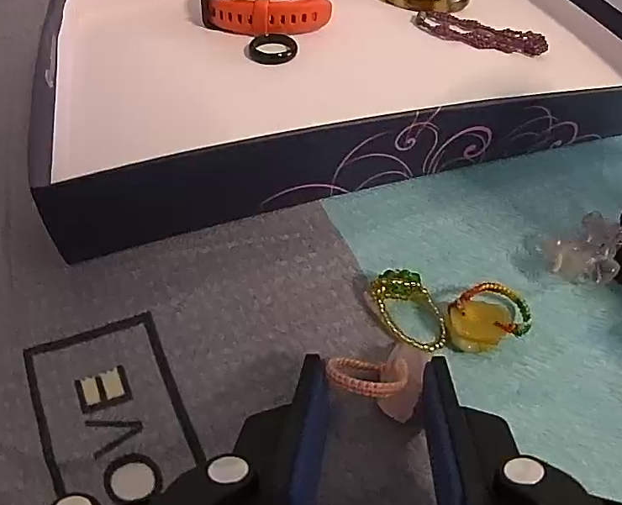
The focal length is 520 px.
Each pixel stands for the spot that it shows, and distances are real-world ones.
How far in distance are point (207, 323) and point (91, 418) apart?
41 millimetres

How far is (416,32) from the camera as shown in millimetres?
247

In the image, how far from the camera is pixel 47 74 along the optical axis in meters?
0.17

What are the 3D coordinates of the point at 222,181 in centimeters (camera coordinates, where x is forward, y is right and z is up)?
(14.6, -2.6, 2.0)

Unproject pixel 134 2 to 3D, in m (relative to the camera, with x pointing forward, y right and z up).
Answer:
(0.253, -0.102, 0.137)

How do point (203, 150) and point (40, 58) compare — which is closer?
point (203, 150)

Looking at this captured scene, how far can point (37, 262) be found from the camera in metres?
0.15

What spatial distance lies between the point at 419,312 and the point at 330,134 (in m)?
0.06

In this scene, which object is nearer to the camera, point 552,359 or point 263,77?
point 552,359

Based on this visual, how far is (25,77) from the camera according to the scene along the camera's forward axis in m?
0.21

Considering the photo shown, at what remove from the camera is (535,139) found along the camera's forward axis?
0.18 metres

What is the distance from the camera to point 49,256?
0.489ft

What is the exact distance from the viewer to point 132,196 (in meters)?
0.14

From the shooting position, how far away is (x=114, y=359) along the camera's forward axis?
0.13m

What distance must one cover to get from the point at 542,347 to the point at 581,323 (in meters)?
0.02

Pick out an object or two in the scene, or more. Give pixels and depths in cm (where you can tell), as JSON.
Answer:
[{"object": "yellow pendant", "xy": [477, 325], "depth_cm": 13.3}, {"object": "dark blue tray", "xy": [284, 182], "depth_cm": 15.6}, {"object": "green bead ring", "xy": [410, 308]}]

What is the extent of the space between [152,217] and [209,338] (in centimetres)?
3.9

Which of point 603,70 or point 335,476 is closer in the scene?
point 335,476
